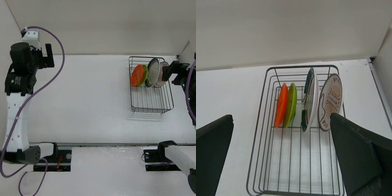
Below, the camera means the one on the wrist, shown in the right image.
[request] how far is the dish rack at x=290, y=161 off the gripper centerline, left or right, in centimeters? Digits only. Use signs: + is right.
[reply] 1.7
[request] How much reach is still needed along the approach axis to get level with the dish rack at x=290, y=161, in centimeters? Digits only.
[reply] 9.3
